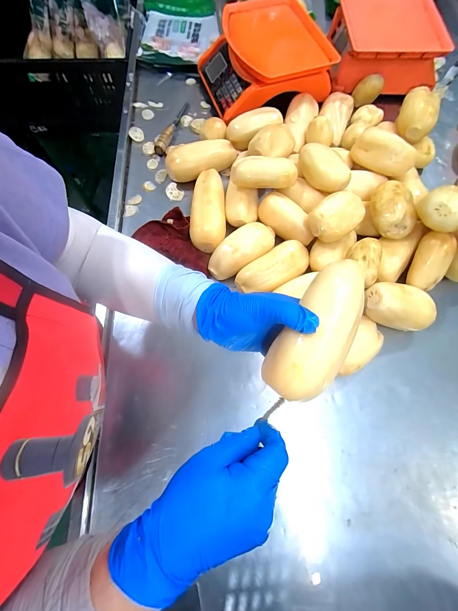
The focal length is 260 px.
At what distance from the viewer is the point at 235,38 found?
787 mm

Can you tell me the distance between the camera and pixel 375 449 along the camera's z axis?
460 millimetres

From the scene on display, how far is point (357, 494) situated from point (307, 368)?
36.3 centimetres

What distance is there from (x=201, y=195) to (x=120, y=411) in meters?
0.45

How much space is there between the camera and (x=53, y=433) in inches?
8.07

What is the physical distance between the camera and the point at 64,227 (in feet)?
0.85

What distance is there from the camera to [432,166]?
0.70 meters

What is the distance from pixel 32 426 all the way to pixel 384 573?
1.763 ft

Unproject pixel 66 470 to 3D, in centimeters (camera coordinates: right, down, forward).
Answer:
(-13.6, 13.8, 22.0)

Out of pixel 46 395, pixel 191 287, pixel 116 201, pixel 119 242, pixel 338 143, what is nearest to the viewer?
pixel 46 395

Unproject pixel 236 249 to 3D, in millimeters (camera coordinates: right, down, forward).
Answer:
(15, -108, 506)

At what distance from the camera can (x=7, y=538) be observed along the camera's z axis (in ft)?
0.58

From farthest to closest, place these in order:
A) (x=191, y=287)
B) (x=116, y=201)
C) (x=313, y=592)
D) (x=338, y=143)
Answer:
(x=338, y=143) → (x=116, y=201) → (x=313, y=592) → (x=191, y=287)

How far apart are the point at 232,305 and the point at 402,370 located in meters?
0.42

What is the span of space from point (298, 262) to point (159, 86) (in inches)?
27.08

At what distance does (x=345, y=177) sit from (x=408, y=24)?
0.75m

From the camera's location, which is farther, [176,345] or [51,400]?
[176,345]

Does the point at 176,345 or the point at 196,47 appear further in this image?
the point at 196,47

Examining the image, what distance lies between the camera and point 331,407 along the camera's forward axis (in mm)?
480

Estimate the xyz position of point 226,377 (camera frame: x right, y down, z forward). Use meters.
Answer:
(-0.004, 0.135, 0.496)

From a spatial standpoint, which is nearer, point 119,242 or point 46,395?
point 46,395

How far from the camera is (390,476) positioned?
1.459 feet

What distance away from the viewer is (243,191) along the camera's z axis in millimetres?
559
